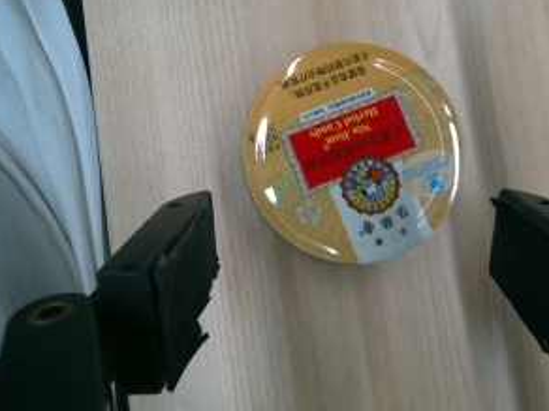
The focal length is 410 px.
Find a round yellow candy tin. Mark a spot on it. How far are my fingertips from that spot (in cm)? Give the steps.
Where the fingertips would meet: pixel (351, 209), depth ≈ 11.2 cm
Round yellow candy tin: pixel (350, 151), depth ≈ 12.4 cm
Forward = object depth - fingertip depth = 12.4 - 11.2 = 1.2 cm
Right of the fingertips ≈ 0.1 cm
Down from the fingertips ≈ -1.7 cm
Total distance = √(forward² + right² + down²) = √(1.2² + 0.1² + (-1.7)²) = 2.1 cm
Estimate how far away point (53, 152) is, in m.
0.16
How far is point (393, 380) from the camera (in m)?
0.14
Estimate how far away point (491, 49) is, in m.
0.15
